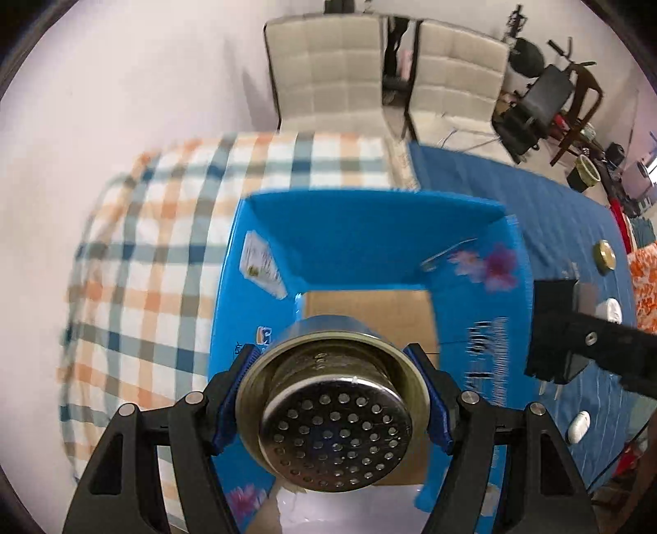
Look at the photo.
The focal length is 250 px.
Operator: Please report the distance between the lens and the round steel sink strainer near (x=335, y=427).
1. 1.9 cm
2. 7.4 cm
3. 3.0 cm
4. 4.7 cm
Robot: 2.
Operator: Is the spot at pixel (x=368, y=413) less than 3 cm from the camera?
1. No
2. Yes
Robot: 1.
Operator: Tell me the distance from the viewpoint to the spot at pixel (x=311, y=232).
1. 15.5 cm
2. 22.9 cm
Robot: 2.
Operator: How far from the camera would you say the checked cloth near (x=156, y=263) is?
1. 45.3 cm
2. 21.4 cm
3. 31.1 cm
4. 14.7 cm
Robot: 3.
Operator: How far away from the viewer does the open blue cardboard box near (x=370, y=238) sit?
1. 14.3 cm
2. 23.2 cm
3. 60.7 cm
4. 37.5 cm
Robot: 2.
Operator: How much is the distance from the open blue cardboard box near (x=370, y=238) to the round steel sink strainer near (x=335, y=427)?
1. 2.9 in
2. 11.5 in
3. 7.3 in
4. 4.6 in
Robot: 3.
